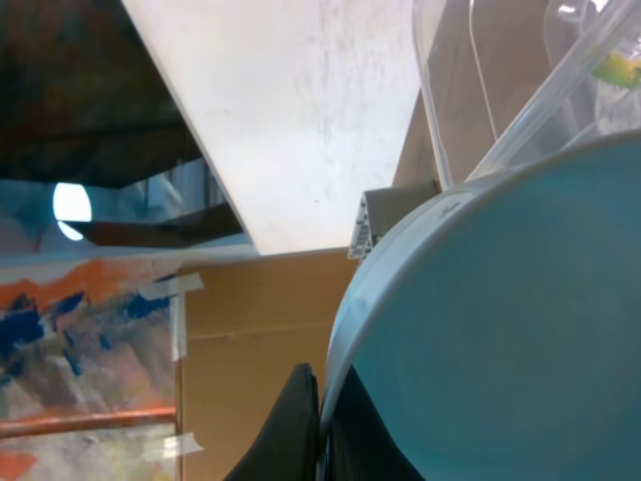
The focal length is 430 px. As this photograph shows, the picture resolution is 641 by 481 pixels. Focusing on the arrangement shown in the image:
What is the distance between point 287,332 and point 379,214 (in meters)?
0.739

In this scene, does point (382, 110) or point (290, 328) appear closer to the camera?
point (382, 110)

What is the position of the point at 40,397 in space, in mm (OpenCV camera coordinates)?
(-801, 450, 1223)

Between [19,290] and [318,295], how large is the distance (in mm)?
938

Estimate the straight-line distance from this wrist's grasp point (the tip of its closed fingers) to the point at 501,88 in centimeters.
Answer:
36.1

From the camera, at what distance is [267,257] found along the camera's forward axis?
4.380 feet

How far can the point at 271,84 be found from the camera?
60.9 cm

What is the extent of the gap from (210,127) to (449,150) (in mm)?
388

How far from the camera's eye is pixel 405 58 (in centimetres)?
57.3

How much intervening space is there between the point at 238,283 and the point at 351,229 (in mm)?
406

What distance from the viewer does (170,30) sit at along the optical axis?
517 millimetres

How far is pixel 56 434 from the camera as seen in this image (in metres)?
1.189

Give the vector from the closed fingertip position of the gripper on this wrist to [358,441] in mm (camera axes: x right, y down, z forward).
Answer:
(7, -6, -34)

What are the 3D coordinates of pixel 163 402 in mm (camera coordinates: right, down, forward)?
(-442, 457, 1213)

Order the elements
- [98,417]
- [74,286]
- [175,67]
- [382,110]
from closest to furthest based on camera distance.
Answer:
[175,67] → [382,110] → [98,417] → [74,286]

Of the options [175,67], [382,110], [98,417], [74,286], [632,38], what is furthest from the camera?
[74,286]

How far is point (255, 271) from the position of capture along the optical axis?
132.5 centimetres

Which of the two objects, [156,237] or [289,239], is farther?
[156,237]

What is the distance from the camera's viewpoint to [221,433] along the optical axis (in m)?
1.184

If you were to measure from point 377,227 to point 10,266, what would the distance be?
51.81 inches

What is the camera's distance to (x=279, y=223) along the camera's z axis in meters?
1.105

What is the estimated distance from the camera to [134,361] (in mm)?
1254

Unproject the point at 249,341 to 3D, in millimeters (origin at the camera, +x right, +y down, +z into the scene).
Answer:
(-207, 293, 1259)

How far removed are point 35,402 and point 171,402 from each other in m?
0.395

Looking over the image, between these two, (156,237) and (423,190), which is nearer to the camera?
(423,190)

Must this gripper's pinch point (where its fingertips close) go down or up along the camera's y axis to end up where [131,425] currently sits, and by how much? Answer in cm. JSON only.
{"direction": "down", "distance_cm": 48.0}

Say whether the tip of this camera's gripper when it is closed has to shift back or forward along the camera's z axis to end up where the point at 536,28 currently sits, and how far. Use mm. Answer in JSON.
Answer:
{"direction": "forward", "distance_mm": 215}
